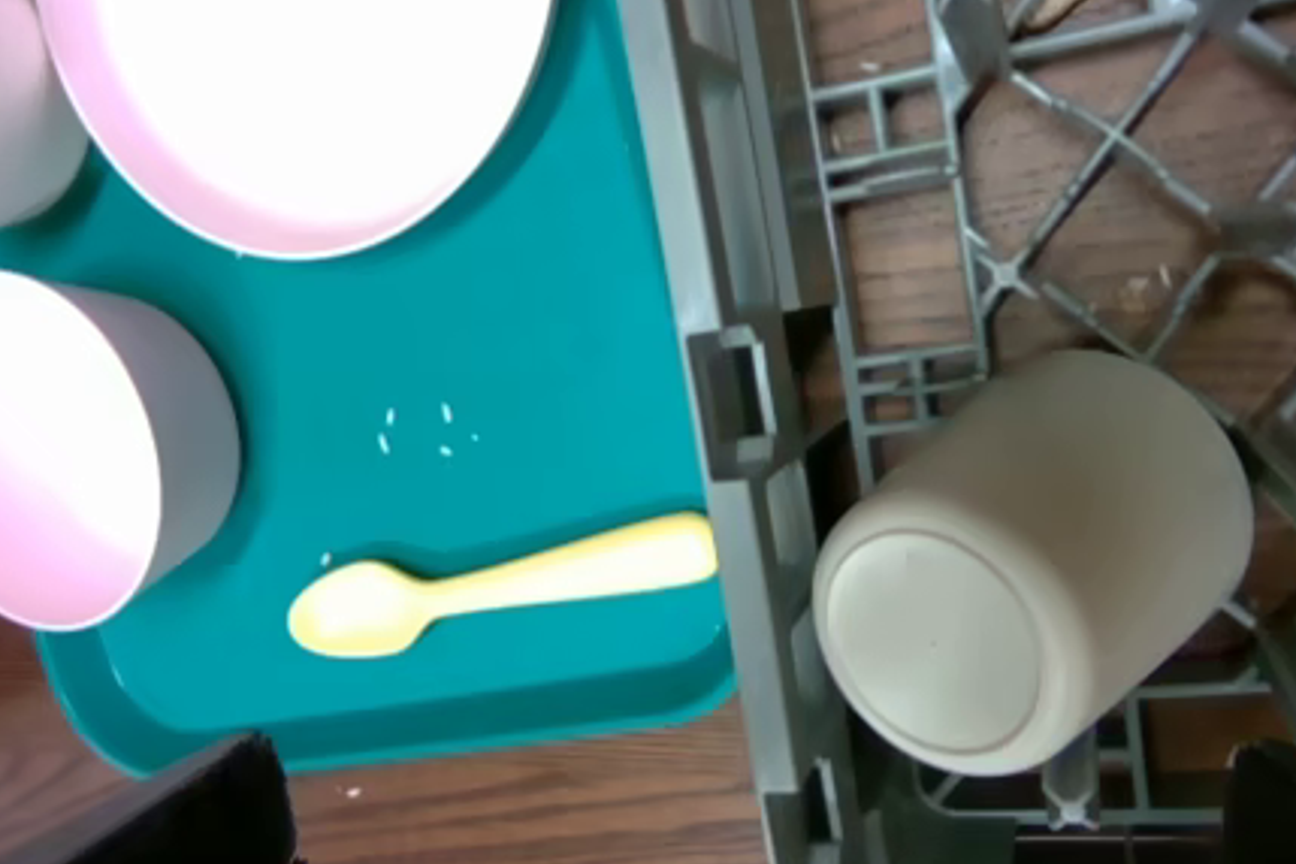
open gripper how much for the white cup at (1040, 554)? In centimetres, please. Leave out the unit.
5.6

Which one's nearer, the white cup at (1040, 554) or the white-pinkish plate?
white cup

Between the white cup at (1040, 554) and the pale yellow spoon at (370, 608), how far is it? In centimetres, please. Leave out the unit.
24.7

